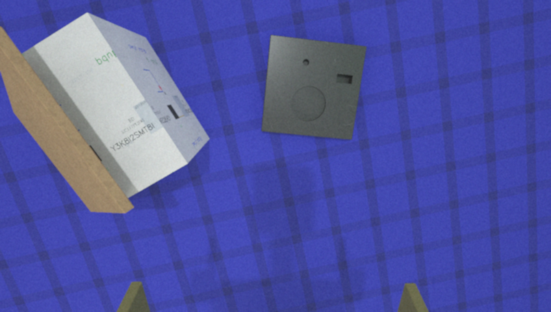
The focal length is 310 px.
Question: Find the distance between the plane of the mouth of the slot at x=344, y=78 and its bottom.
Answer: 0.011 m

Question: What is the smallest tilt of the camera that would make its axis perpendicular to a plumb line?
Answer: 77 deg

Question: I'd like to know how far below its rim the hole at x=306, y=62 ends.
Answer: 0.009 m

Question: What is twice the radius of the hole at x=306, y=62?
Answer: 0.006 m

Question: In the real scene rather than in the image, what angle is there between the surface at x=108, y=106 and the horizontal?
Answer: 0 deg

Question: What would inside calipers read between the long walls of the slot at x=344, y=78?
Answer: 0.007 m

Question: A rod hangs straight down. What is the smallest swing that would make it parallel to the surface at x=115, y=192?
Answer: 52 deg

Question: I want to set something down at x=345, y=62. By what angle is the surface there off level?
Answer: 0 deg

